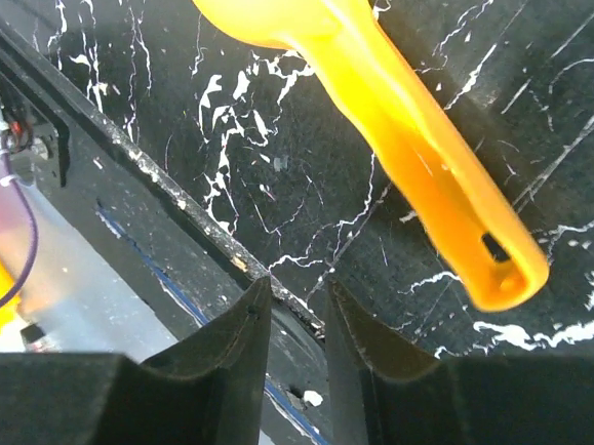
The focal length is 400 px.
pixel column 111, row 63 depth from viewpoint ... 25 centimeters
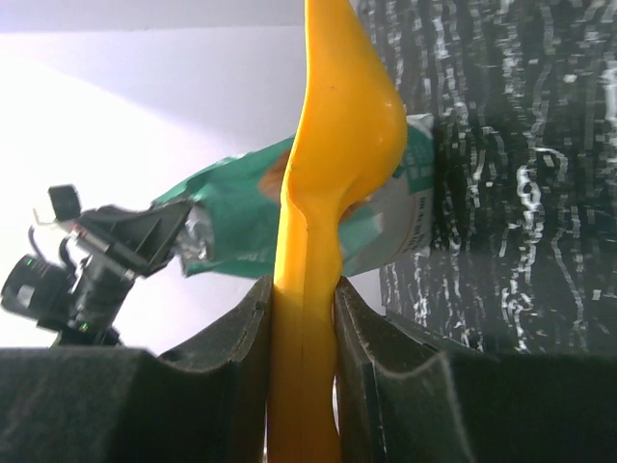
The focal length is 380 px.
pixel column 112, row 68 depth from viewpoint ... 89 centimeters
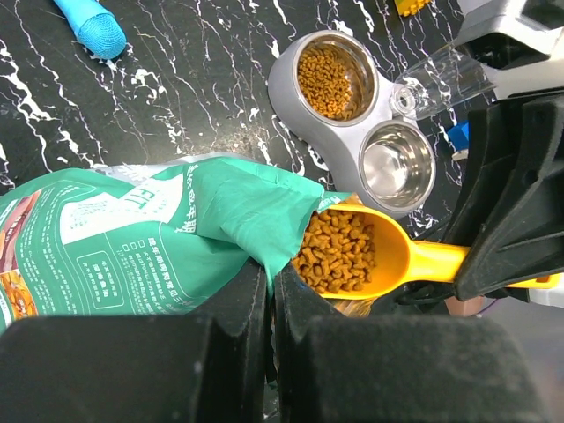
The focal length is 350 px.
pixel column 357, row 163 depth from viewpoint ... 48 centimeters
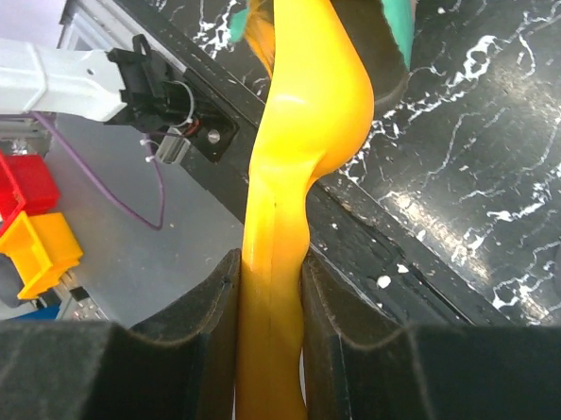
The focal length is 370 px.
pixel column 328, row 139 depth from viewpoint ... 13 centimeters
